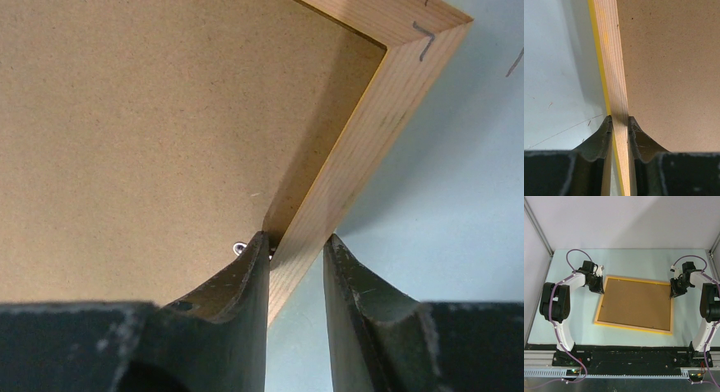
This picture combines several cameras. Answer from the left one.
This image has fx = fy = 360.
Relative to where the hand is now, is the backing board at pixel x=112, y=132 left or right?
Confirmed: left.
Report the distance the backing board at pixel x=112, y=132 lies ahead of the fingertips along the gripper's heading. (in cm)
3.5cm in the pointing direction.
